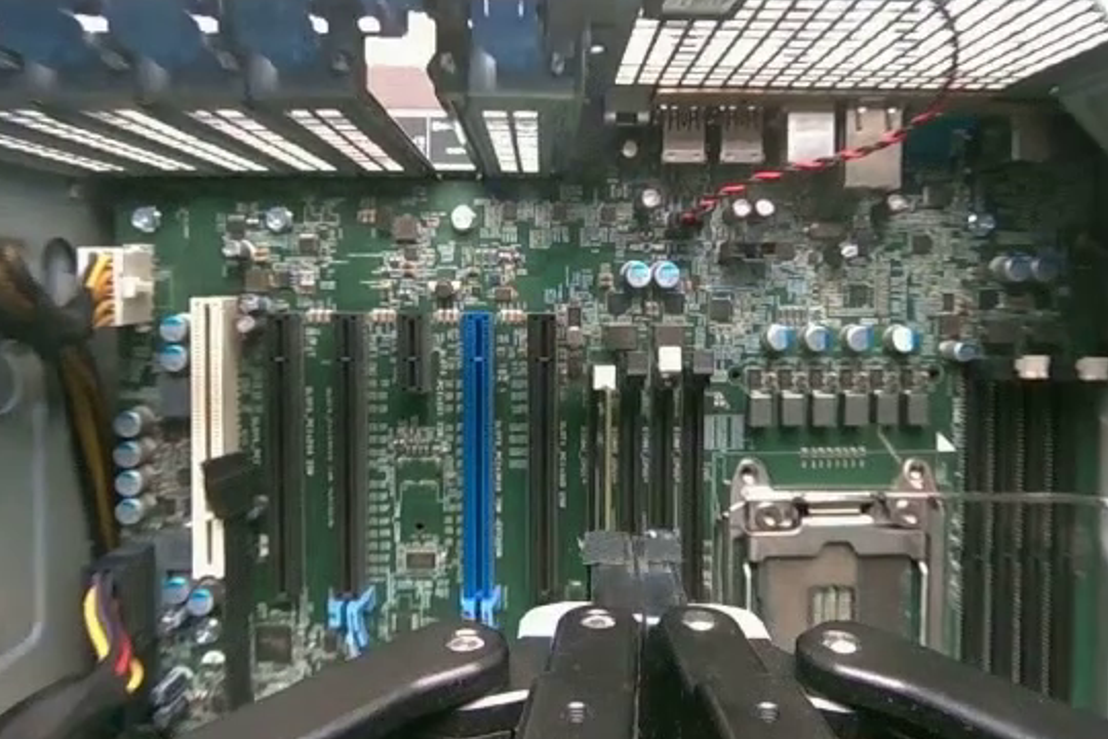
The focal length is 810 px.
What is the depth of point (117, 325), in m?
0.255
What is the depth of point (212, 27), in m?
0.145
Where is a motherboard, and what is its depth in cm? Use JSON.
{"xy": [470, 376], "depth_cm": 25.0}
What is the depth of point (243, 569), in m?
0.251
